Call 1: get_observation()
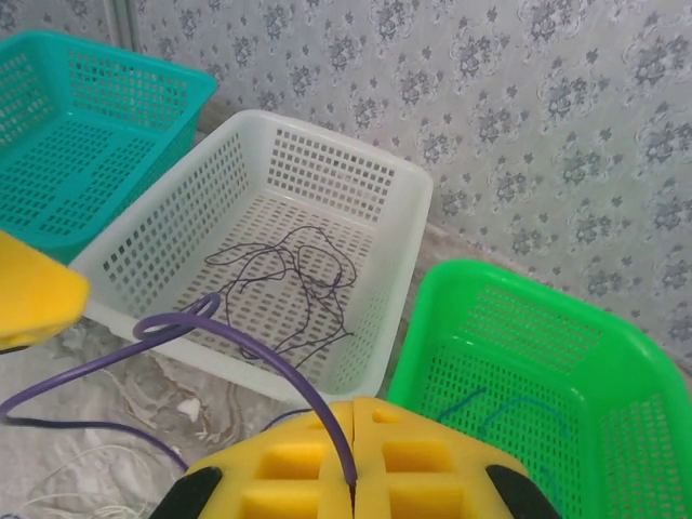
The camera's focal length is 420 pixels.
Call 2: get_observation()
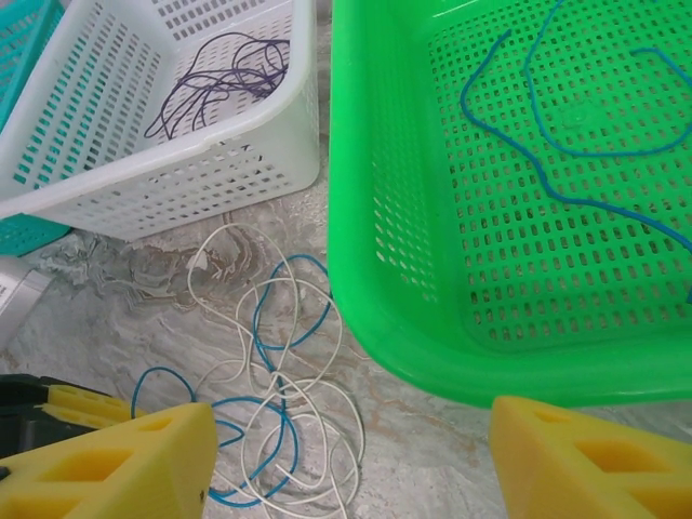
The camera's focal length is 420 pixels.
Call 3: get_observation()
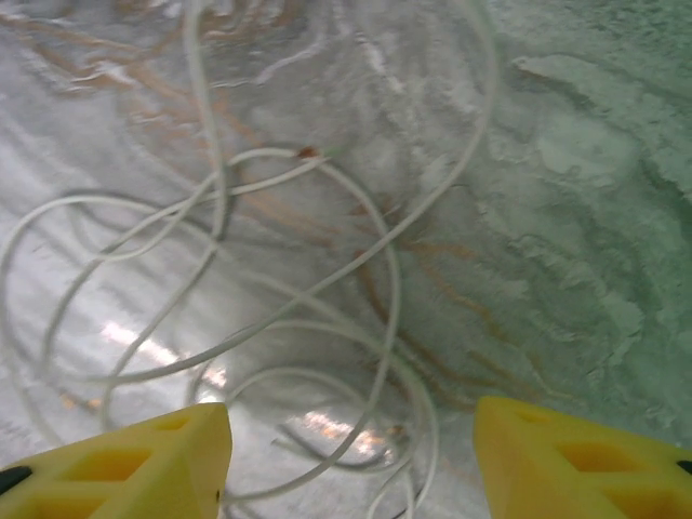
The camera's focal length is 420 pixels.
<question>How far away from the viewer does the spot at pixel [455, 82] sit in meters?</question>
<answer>0.103 metres</answer>
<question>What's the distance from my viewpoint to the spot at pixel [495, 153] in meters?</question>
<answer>0.104 metres</answer>
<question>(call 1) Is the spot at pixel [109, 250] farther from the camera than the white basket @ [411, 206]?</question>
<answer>No</answer>
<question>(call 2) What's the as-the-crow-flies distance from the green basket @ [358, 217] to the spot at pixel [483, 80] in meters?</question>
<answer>0.198 metres</answer>
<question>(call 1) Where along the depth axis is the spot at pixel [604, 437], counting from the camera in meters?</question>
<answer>0.431 metres</answer>
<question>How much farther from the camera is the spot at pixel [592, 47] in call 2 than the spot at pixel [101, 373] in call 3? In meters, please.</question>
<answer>0.169 metres</answer>
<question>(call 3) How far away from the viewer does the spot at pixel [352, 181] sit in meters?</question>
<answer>0.107 metres</answer>
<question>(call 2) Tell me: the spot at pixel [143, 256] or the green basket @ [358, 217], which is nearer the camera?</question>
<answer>The green basket @ [358, 217]</answer>
